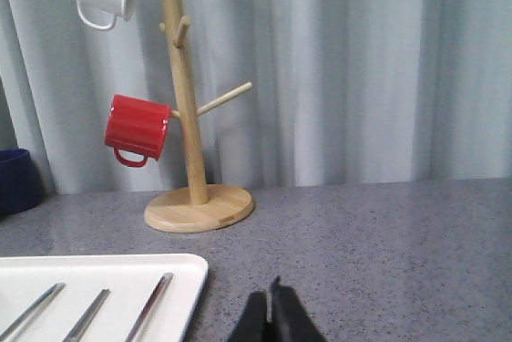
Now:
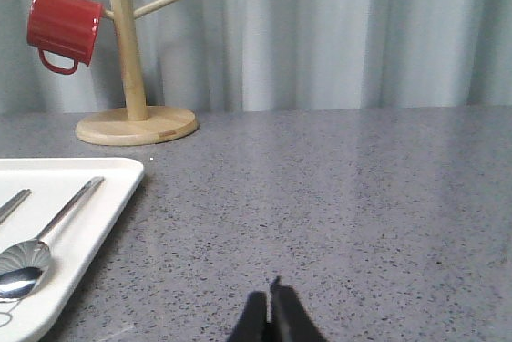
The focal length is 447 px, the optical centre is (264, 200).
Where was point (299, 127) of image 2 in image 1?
[350, 205]
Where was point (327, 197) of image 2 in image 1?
[382, 299]
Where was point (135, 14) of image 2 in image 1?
[198, 112]
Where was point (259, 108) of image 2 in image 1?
[310, 183]
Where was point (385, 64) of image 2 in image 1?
[435, 137]
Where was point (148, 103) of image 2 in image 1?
[208, 183]
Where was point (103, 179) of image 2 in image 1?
[172, 276]
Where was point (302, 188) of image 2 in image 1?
[357, 286]
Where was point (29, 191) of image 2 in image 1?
[108, 291]
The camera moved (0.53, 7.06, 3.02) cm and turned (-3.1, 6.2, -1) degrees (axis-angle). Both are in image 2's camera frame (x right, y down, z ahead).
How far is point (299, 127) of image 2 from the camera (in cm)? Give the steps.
In image 1: (350, 205)
Lens distortion: small
Corrected for the turn = (350, 205) rotated by (3.1, -6.2, 1) degrees = (301, 182)
Shift in y = 182 - 127 = 55 px
Pixels from centre = 182 - 200 = -18 px
Depth = (focal length · move down - pixels from centre · move ahead) / shift = (447 · 7.06 - (-18) · 3.02) / 55 = (3155.82 - (-54.36)) / 55 = 3210.18 / 55 = 58.4 cm
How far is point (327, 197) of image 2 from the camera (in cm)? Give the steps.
In image 1: (382, 299)
Lens distortion: small
Corrected for the turn = (382, 299) rotated by (3.1, -6.2, 1) degrees = (329, 274)
Shift in y = 274 - 197 = 77 px
Pixels from centre = 274 - 200 = 74 px
Depth = (focal length · move down - pixels from centre · move ahead) / shift = (447 · 7.06 - 74 · 3.02) / 77 = (3155.82 - 223.48) / 77 = 2932.34 / 77 = 38.1 cm
